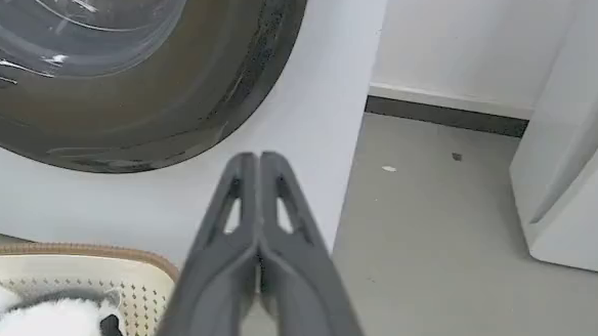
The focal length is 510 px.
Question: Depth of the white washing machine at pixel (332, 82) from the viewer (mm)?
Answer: Depth: 445 mm.

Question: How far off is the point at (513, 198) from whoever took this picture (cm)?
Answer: 90.6 cm from the camera.

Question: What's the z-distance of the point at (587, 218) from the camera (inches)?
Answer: About 27.9 in from the camera.

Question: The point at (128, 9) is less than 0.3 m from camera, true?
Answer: No

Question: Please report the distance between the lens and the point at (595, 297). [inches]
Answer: Maybe 29.8 in.

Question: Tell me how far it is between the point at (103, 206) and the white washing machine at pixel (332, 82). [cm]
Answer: I get 33.5 cm.

